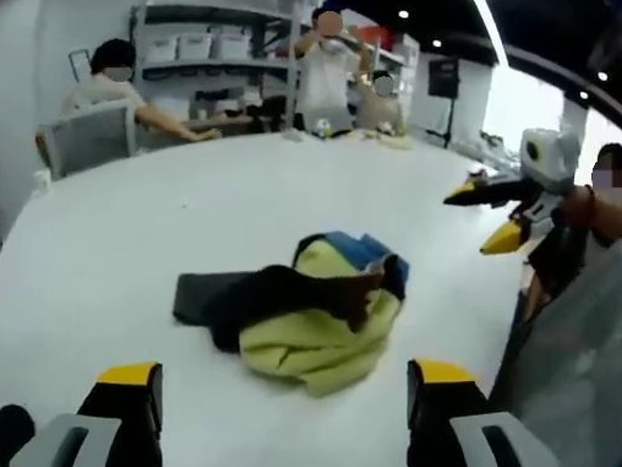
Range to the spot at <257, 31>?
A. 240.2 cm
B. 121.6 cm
A

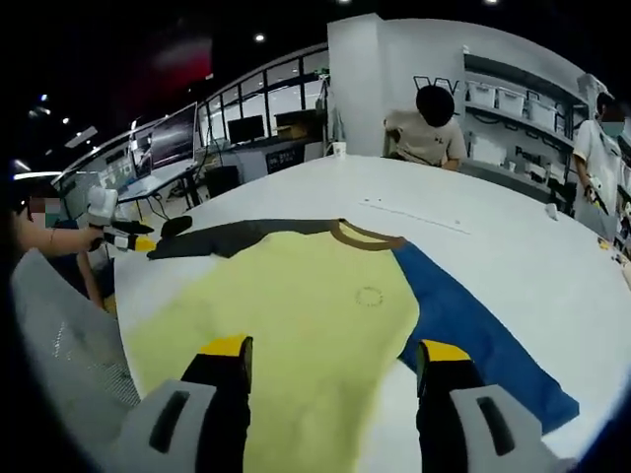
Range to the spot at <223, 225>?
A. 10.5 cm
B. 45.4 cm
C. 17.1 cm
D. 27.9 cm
B

